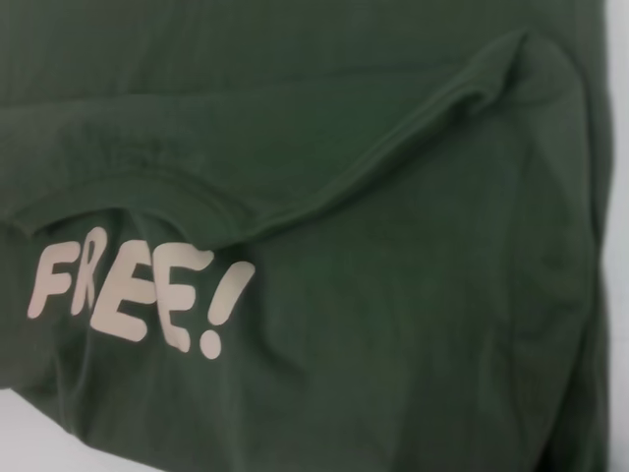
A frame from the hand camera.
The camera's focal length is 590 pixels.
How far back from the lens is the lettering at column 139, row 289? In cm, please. The camera is 33.5 cm from the lettering at column 139, row 289.
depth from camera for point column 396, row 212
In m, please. 0.266 m from the camera.
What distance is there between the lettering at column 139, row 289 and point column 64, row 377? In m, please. Estimated: 0.071 m.
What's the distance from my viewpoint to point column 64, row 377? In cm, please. Roughly 34.9 cm.
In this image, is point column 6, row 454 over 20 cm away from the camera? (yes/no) yes
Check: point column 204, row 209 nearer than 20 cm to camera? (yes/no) no
